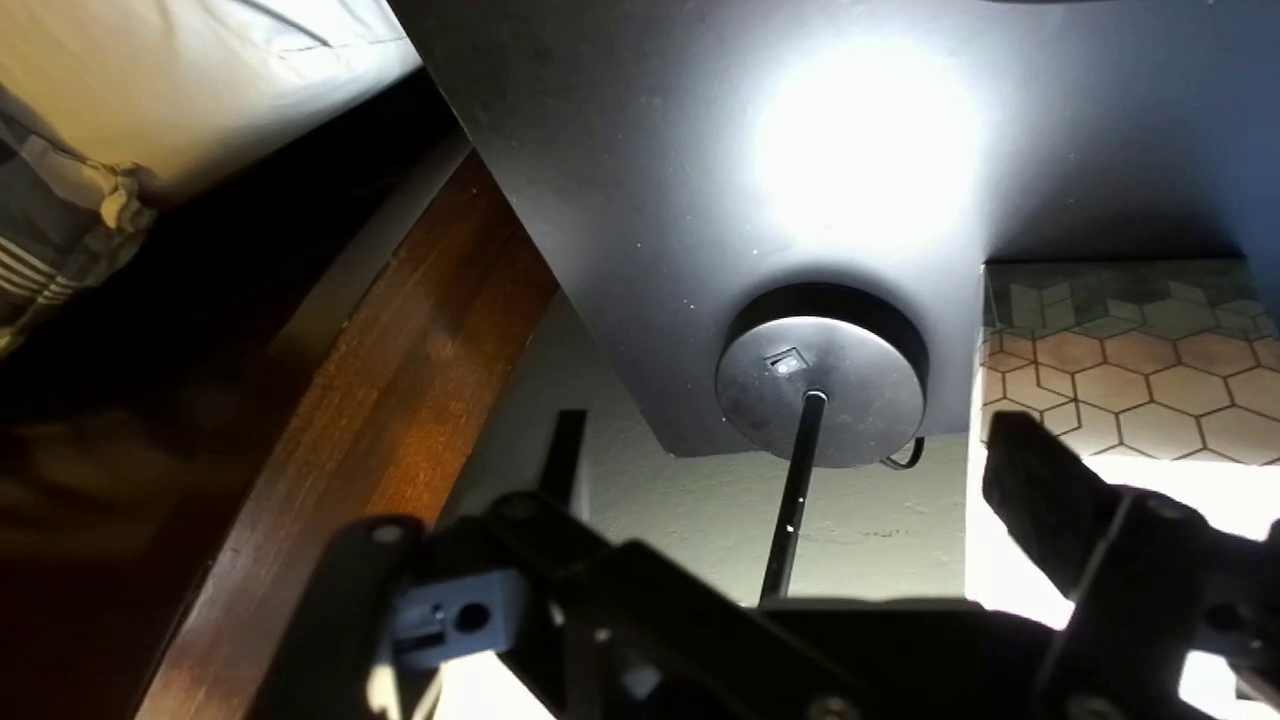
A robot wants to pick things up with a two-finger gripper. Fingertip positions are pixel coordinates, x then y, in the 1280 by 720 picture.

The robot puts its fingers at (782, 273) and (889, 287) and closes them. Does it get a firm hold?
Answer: No

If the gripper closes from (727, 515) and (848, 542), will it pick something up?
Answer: Yes

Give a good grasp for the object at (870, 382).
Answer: [[750, 530], [820, 547]]

